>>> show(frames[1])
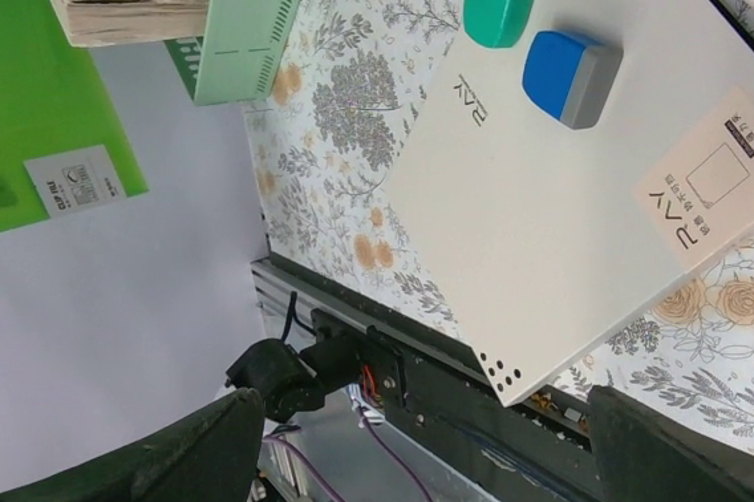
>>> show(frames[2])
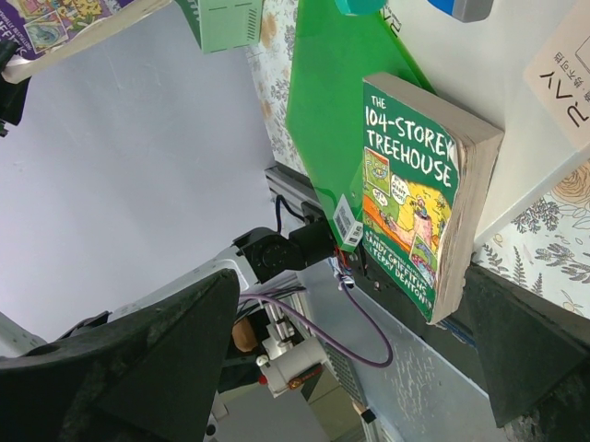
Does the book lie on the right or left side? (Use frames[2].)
right
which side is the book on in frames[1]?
right
